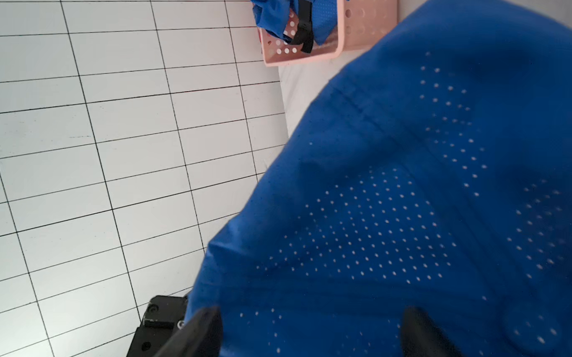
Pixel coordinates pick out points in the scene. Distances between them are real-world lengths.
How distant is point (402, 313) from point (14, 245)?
2.639 ft

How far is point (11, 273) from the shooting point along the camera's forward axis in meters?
0.64

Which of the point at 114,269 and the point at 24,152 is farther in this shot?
the point at 114,269

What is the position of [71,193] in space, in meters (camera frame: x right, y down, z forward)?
(-0.460, 0.028, 0.654)

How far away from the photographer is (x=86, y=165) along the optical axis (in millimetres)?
656

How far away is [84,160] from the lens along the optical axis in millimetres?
654

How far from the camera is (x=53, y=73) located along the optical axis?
619 millimetres

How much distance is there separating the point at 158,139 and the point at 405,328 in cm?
70.3

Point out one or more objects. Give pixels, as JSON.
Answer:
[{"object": "top button", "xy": [531, 330]}]

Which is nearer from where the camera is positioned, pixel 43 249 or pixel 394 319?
pixel 394 319

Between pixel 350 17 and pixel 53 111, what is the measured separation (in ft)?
2.15

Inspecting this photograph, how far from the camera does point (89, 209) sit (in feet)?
2.19

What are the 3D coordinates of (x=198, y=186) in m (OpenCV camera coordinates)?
(-0.216, 0.017, 0.734)

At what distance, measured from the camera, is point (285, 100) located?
0.72 m

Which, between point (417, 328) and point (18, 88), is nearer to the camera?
point (417, 328)

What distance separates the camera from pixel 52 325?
67.4cm

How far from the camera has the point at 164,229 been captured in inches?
28.33

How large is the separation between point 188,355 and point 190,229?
0.70m
